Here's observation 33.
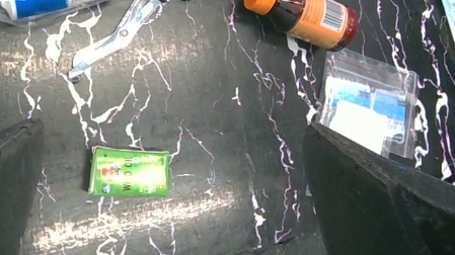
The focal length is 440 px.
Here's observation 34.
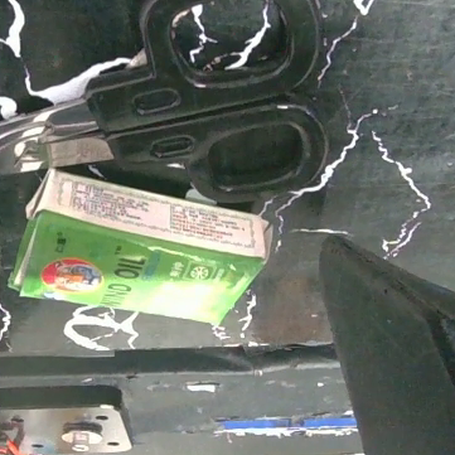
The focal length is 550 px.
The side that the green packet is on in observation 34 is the left.
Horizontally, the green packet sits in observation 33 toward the left.
